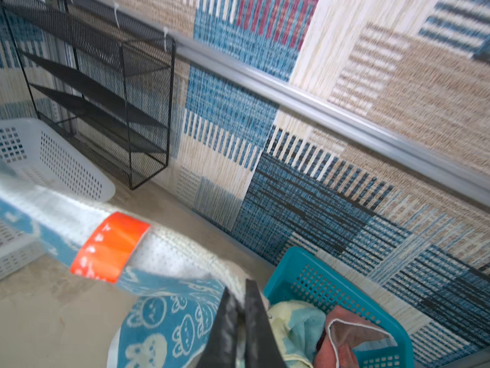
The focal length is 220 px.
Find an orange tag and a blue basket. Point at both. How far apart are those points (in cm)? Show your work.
Orange tag: at (104, 254), depth ≈ 9.1 cm
Blue basket: at (302, 279), depth ≈ 49.1 cm
Gap across the image ≈ 27.7 cm
Depth gap = 49.1 - 9.1 = 40.0 cm
Total distance = √(gap across the image² + depth gap²) = √(27.7² + 40.0²) = 48.7 cm
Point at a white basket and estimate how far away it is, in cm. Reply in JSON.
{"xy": [36, 152], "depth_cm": 56.3}
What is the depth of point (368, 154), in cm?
38.4
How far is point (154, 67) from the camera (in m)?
0.408
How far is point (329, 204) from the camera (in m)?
0.458
